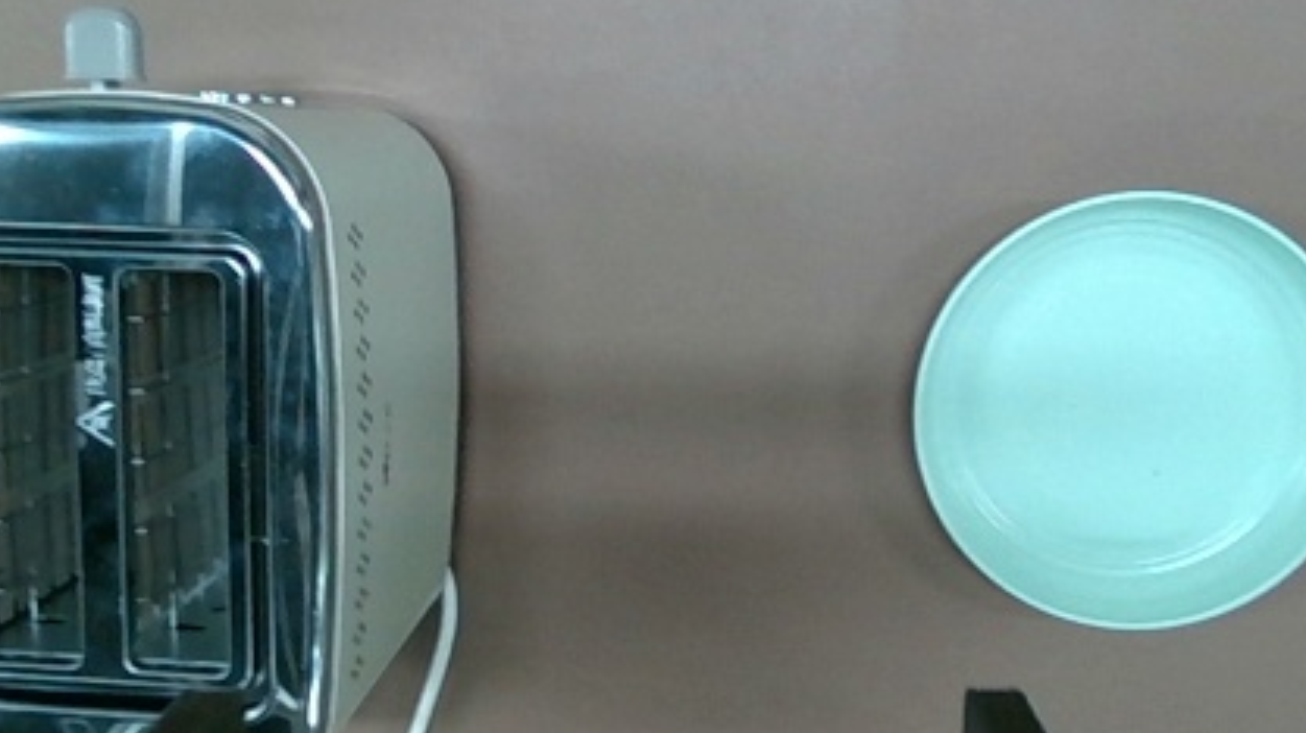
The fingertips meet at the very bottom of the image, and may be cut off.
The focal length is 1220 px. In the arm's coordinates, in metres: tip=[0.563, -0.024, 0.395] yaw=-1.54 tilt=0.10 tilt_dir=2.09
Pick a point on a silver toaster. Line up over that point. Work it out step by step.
Silver toaster: at (161, 430)
Going straight down, the gripper lands at: (739, 271)
Error right in the image: about -0.194 m
Error up in the image: about -0.030 m
Image right, in the arm's axes = (cos(yaw), sin(yaw)) = (cos(-1.54), sin(-1.54)) = (0.031, -1.000)
Image up, in the arm's axes = (-sin(yaw), cos(yaw)) = (1.000, 0.031)
Move = error right * image right + error up * image up = -0.194 * (0.031, -1.000) + (-0.030) * (1.000, 0.031) = (-0.036, 0.193) m
Goal = tip + move = (0.563, -0.024) + (-0.036, 0.193) = (0.527, 0.169) m
Distance to move = sqrt((-0.036)^2 + 0.193^2) = 0.196 m
Already lined up (within 0.02 m)? 0.196 >= 0.02, so no
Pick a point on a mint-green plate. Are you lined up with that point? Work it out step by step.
Mint-green plate: at (1141, 405)
Going straight down, the gripper lands at: (739, 271)
Error right in the image: about 0.183 m
Error up in the image: about -0.063 m
Image right, in the arm's axes = (cos(yaw), sin(yaw)) = (cos(-1.54), sin(-1.54)) = (0.031, -1.000)
Image up, in the arm's axes = (-sin(yaw), cos(yaw)) = (1.000, 0.031)
Move = error right * image right + error up * image up = 0.183 * (0.031, -1.000) + (-0.063) * (1.000, 0.031) = (-0.057, -0.185) m
Goal = tip + move = (0.563, -0.024) + (-0.057, -0.185) = (0.506, -0.209) m
Distance to move = sqrt((-0.057)^2 + (-0.185)^2) = 0.194 m
Lined up (within 0.02 m)? 0.194 >= 0.02, so no
